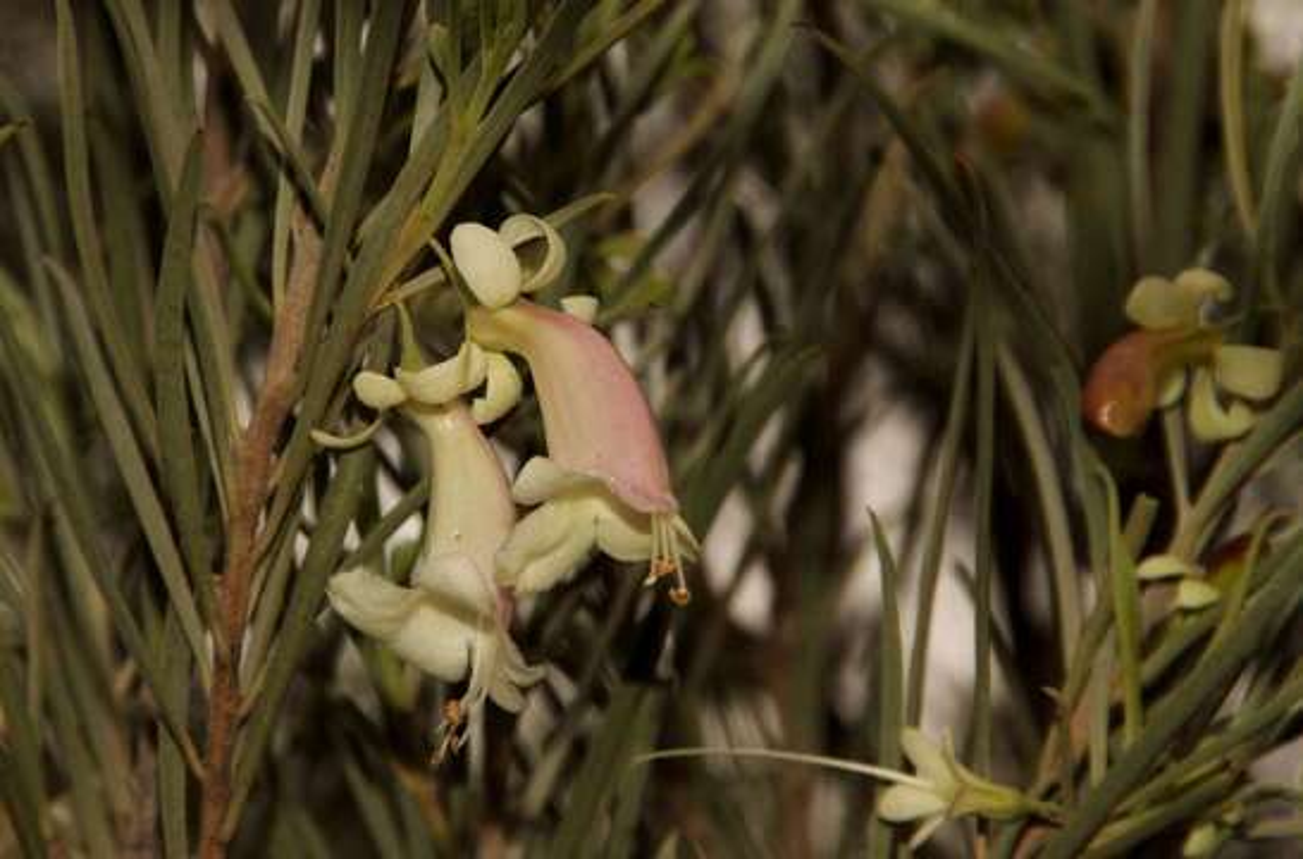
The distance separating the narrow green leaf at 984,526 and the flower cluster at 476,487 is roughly 3.7 centimetres.
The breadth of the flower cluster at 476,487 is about 2.4 centimetres.
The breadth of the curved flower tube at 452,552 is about 1.1 centimetres.
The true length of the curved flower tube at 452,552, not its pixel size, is 2.5 centimetres.
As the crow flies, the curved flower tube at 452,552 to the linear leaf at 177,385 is 2.1 centimetres.
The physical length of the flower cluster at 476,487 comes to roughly 3.4 centimetres.
